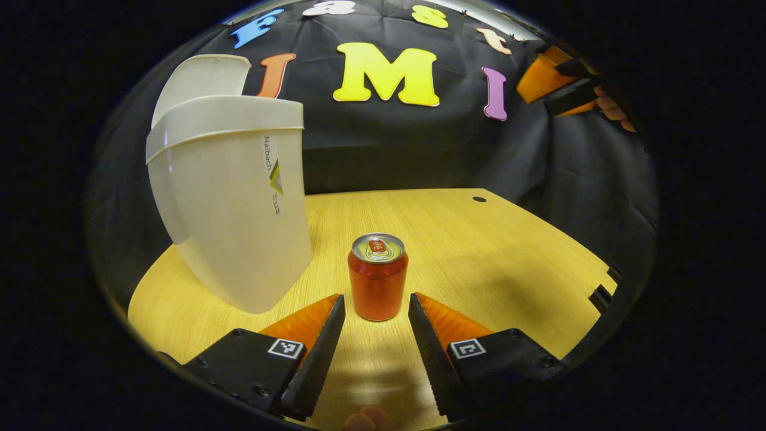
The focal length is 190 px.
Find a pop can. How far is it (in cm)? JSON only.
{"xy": [377, 277], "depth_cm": 16.1}
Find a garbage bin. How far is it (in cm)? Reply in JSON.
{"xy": [230, 197], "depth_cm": 13.1}
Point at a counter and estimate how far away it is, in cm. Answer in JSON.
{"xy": [514, 252], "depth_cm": 32.8}
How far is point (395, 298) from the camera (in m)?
0.18
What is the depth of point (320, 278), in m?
0.27
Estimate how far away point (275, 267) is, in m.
0.21
